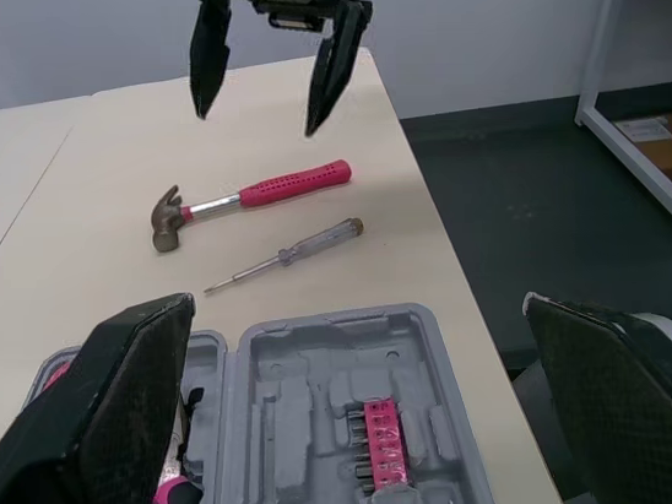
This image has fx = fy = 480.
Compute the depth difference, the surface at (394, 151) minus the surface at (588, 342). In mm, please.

Approx. 378 mm.

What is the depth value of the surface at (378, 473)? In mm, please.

Approx. 225 mm.

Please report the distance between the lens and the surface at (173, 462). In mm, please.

Approx. 239 mm.

